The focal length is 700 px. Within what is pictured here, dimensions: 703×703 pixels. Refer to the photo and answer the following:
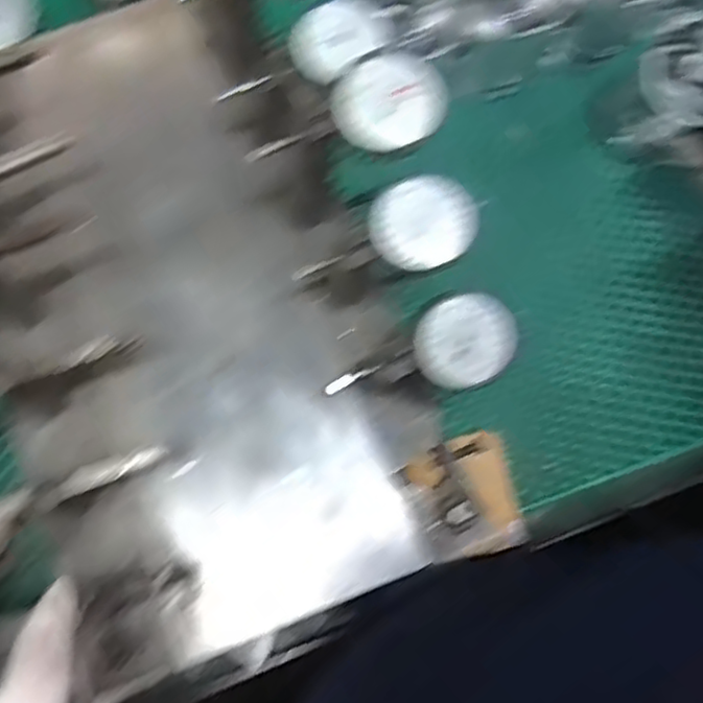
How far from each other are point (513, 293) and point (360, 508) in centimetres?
26.7

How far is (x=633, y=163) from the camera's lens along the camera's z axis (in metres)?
0.651

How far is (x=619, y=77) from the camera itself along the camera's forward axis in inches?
26.65

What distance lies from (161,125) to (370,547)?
300 millimetres

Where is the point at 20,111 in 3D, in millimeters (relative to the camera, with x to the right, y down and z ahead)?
(-223, -162, 441)

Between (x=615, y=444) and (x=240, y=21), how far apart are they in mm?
428

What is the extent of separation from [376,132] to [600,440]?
1.144 feet

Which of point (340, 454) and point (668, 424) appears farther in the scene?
point (668, 424)

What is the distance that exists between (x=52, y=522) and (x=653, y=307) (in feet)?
1.662

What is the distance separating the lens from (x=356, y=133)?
35.0 centimetres

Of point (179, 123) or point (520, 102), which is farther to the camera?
point (520, 102)

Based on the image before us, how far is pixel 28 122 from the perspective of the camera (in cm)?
44.4

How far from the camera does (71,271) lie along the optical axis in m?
0.439

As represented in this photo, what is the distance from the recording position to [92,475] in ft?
1.203

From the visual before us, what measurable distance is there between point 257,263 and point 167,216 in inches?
2.78

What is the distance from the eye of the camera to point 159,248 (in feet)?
1.476

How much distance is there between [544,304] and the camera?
608 mm

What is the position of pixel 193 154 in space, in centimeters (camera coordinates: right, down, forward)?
(-10.5, -13.2, 45.0)

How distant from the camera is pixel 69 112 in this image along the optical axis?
44.6cm

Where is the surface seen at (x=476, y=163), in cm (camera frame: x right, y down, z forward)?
(10.5, -16.1, 60.8)

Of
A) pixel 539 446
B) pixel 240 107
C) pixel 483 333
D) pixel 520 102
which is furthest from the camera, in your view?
pixel 520 102

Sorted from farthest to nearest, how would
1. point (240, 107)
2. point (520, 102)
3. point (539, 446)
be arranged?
point (520, 102) → point (539, 446) → point (240, 107)

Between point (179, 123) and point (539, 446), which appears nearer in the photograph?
point (179, 123)
